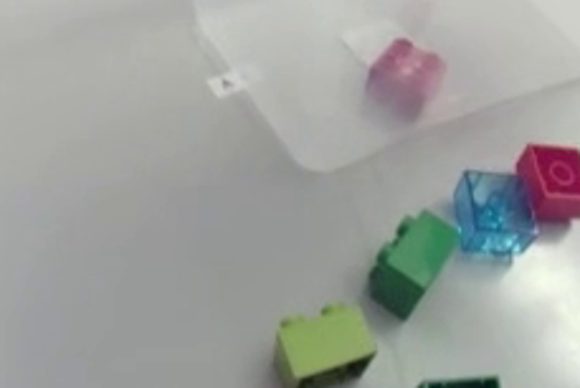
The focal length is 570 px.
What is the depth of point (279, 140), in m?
0.276
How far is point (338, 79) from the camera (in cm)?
22.2
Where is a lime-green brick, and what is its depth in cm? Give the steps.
Position in the image: (325, 343)
Endpoints: (278, 361), (367, 333)
Size in pixels = sqrt((367 - 278)^2 + (361 - 333)^2) = 93 px
Actual size ≈ 3.3 cm
Depth = focal length * actual size / size in pixels = 570 * 3.3 / 93 = 20.2 cm
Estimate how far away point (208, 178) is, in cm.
26.3
